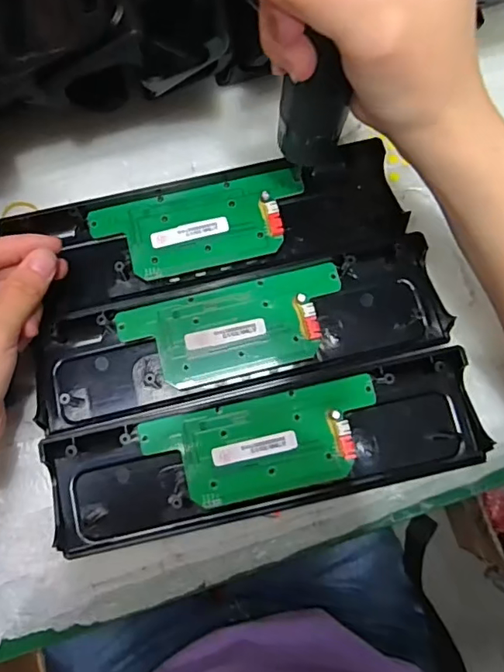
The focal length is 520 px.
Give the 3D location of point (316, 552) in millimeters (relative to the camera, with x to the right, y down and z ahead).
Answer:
(58, 199, 496)

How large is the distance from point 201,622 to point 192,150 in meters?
0.406

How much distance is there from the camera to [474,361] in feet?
1.093

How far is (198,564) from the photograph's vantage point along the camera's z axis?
0.995 ft

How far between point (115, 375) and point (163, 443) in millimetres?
53

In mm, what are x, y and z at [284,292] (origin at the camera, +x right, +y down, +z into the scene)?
(19, -27, 321)

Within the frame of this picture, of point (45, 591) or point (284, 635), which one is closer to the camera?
point (45, 591)

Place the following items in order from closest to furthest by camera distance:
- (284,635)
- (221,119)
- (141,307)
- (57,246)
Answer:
(57,246) < (141,307) < (221,119) < (284,635)

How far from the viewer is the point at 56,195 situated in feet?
1.096

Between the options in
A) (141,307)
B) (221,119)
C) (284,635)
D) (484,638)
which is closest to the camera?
(141,307)

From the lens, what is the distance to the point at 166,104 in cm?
35.0

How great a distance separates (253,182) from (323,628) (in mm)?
353

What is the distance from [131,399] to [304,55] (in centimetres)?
20.7

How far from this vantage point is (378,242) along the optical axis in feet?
1.096

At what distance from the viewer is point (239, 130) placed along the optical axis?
13.90 inches

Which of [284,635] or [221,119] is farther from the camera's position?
[284,635]

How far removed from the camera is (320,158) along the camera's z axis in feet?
1.122

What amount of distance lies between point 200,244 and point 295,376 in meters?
0.101

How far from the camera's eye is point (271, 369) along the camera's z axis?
12.35 inches

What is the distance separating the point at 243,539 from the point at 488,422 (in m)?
0.164

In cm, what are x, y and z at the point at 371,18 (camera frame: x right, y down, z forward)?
(3.7, -10.1, 16.4)

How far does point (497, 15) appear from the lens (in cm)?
37.9

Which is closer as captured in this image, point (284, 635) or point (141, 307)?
point (141, 307)
